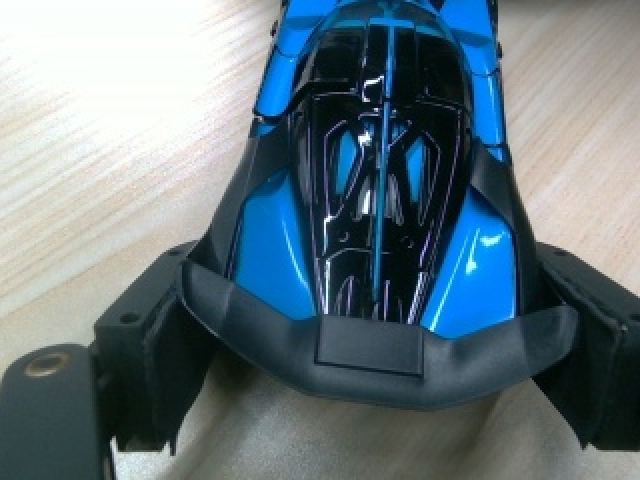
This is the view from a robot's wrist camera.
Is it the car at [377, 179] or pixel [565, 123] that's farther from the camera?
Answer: pixel [565, 123]
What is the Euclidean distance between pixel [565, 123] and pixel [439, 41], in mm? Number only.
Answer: 69
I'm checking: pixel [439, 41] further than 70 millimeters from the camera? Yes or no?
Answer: yes
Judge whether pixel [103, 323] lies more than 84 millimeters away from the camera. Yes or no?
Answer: no
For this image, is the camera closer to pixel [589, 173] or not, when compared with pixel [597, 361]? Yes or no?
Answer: no
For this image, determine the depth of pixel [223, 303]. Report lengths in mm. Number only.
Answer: 67
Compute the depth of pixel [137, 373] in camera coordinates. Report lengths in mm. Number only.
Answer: 64
